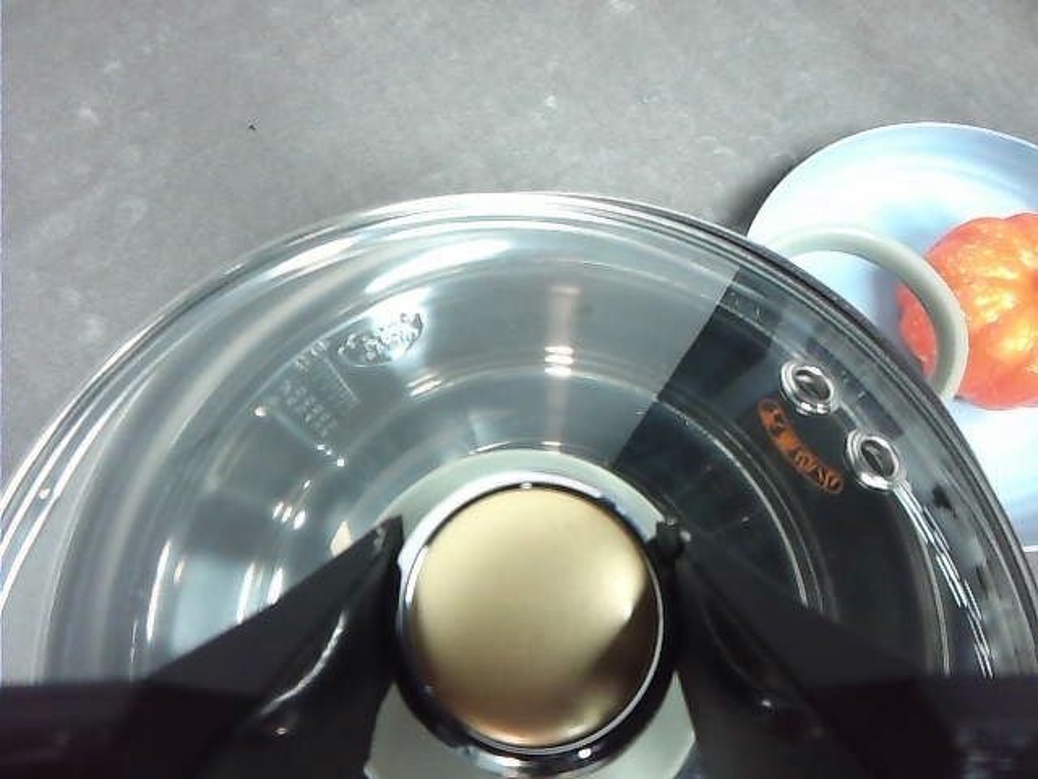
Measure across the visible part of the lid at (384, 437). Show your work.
True size: about 19.8 cm
Endpoints: (39, 442), (955, 431)
Apparent size = sqrt((955 - 39)^2 + (442 - 431)^2) = 916 px
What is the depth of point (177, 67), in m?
0.41
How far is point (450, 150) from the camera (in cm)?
38.6
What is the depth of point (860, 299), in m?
0.35
